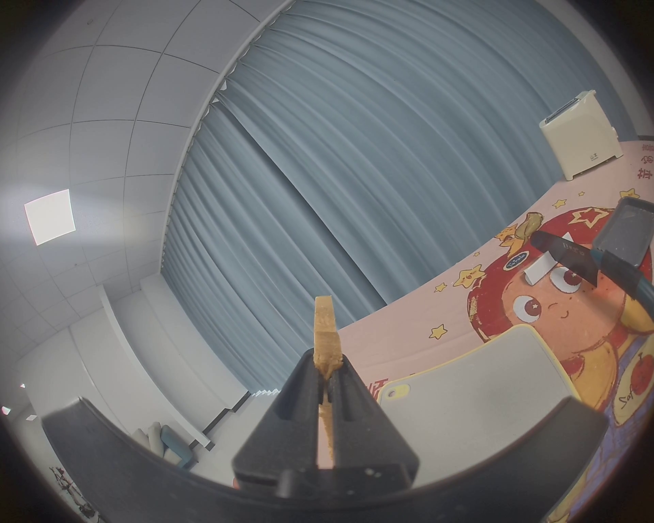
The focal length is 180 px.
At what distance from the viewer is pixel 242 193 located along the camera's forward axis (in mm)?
1273

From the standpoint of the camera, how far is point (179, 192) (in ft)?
5.439

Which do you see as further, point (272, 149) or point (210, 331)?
point (210, 331)

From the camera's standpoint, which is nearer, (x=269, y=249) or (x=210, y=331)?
(x=269, y=249)

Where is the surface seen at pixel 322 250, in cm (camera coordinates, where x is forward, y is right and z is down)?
(113.6, -3.1, -7.1)

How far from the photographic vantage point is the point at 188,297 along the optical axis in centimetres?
229.3

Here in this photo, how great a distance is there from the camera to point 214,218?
149.9 cm

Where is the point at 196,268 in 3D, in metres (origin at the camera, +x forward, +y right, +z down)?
(1.922, -1.645, 0.098)

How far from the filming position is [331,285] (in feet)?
3.940

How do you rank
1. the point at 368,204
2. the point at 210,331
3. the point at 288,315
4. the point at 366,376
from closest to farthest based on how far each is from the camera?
the point at 366,376
the point at 368,204
the point at 288,315
the point at 210,331

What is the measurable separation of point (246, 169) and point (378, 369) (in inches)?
57.17

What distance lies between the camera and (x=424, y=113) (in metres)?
0.682

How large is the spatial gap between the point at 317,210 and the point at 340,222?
15.7cm

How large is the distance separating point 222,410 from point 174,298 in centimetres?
216.4

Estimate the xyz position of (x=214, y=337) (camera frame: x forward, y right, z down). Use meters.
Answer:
(2.316, -1.728, 1.180)

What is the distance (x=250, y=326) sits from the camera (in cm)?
179.7

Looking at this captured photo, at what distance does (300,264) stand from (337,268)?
29.6 cm

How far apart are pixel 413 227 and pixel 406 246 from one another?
11.9cm

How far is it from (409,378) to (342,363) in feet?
0.855

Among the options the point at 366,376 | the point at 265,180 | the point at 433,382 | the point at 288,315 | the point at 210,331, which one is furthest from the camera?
the point at 210,331

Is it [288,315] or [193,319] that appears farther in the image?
[193,319]

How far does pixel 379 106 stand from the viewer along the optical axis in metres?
0.761

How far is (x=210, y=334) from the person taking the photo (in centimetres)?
236.1
